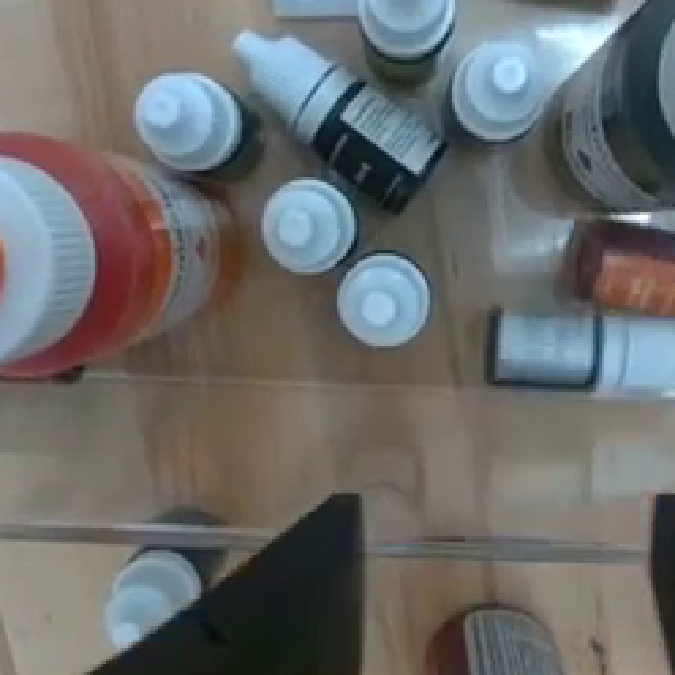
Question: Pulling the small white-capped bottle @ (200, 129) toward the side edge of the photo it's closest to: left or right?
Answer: Left.

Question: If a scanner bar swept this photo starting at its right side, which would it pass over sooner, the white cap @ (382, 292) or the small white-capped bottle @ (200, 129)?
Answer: The white cap.

